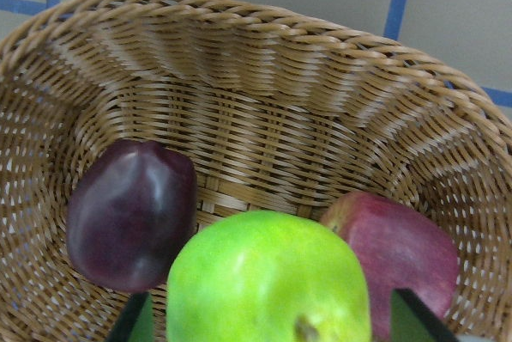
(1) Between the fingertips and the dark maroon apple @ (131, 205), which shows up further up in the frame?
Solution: the dark maroon apple @ (131, 205)
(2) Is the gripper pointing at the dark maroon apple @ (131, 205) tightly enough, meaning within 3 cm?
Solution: nope
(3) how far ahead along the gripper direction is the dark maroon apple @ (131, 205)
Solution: 0.064 m
